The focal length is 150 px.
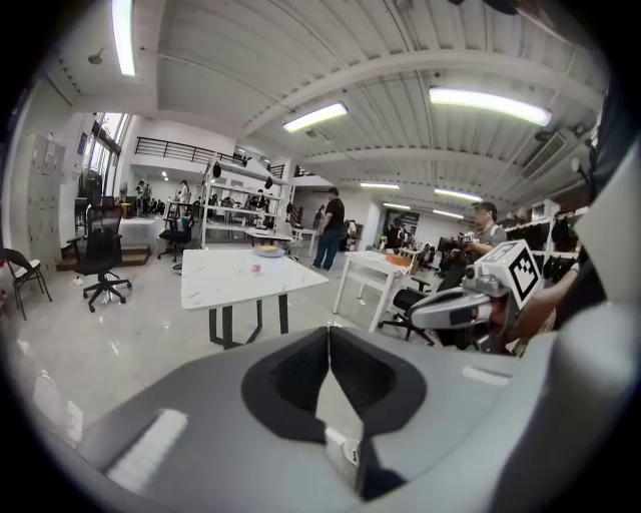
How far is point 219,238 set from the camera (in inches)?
131.38

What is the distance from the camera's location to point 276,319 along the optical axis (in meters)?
1.497

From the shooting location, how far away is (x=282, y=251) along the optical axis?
1.179 metres

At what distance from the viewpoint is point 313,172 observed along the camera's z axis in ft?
15.090

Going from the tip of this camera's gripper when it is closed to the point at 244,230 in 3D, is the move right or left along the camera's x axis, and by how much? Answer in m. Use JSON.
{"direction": "left", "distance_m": 1.495}

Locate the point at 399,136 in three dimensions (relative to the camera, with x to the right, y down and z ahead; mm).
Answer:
(1361, -2134, 2129)

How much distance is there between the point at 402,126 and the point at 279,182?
2819mm

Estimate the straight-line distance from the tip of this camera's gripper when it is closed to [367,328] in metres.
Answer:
1.853

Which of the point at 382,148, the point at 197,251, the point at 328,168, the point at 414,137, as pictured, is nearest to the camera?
the point at 197,251

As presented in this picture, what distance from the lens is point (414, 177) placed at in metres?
3.662

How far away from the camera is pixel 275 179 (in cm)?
320.3

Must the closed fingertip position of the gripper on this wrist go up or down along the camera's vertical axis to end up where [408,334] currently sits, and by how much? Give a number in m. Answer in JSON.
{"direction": "down", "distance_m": 0.824}

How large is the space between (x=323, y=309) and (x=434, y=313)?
1881mm

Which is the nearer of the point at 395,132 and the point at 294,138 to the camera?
the point at 395,132

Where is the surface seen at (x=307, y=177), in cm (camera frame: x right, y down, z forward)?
(-61.7, -309.5, 562.3)

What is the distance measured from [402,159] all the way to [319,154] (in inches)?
84.70

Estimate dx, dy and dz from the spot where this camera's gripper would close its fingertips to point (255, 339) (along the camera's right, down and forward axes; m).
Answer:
(-0.602, 0.688, 1.051)

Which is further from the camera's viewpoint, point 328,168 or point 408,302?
point 328,168

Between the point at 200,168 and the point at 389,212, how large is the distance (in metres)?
9.608

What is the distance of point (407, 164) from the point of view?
307.7 cm

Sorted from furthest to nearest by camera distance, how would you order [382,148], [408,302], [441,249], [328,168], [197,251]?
[441,249], [328,168], [382,148], [408,302], [197,251]

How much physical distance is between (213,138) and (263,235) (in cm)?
794.8

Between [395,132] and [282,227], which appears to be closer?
[395,132]

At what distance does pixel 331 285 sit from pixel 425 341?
1.740 m

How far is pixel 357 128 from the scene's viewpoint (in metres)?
2.252

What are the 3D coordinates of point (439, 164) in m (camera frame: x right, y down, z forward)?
(2.528, -1.977, 2.516)

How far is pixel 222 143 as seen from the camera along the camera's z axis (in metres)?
6.025
